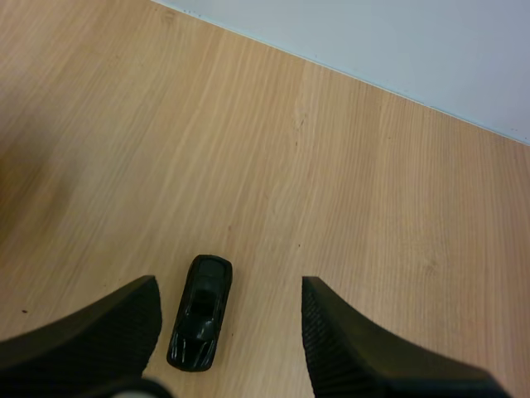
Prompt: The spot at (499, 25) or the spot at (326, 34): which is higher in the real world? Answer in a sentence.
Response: It's the spot at (499, 25).

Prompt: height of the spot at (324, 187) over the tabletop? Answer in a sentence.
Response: It's 0.0cm up.

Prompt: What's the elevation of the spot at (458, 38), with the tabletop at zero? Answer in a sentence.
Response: It's 7.1cm up.

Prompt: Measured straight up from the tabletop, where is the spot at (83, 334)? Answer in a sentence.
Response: It's 13.1cm up.

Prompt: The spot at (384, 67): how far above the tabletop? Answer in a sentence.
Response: Its height is 2.1cm.

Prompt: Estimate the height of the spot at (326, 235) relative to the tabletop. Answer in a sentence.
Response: Its height is 0.0cm.

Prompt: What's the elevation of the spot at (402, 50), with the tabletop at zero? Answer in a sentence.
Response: Its height is 4.3cm.

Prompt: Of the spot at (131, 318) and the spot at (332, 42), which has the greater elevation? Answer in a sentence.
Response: It's the spot at (131, 318).

